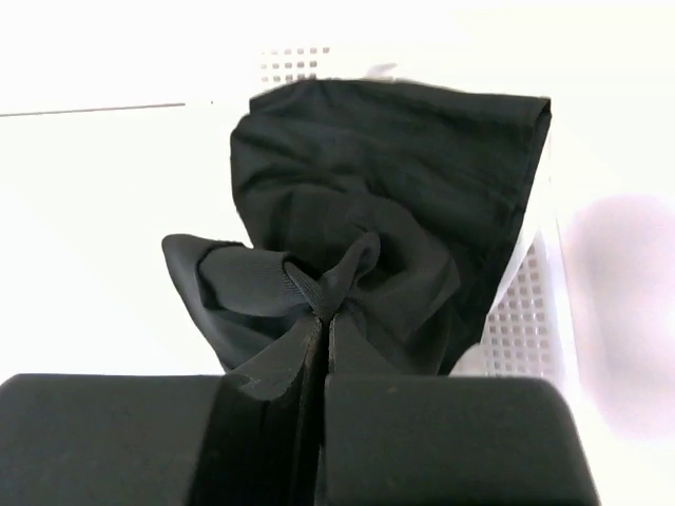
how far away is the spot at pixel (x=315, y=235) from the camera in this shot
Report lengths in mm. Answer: 295
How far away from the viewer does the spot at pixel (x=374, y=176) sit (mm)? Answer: 340
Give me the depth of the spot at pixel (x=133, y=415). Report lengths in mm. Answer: 32
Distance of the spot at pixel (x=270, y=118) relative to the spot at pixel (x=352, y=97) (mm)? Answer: 72
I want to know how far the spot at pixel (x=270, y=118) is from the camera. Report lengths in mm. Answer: 352
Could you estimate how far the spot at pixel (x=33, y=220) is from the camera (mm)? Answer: 380
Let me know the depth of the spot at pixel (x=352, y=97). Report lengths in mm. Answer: 336
